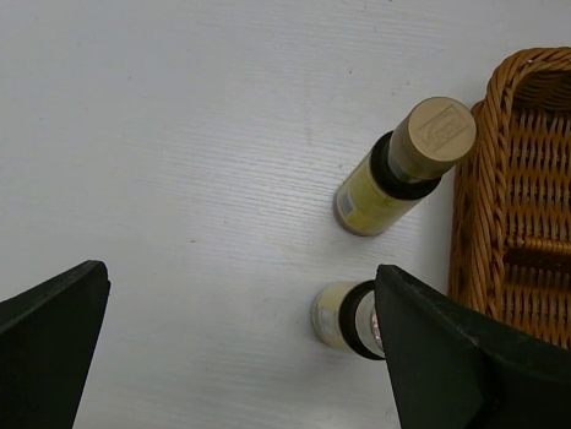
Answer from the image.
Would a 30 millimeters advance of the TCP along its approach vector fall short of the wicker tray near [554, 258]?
yep

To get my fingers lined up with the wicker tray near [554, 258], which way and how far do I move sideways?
0.181 meters to the right

